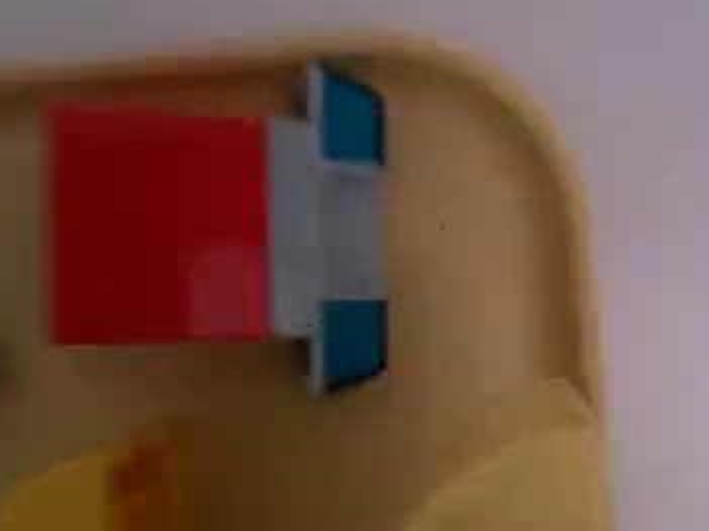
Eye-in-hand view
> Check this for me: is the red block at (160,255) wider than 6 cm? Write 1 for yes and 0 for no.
0
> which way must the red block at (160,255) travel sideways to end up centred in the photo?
Right.
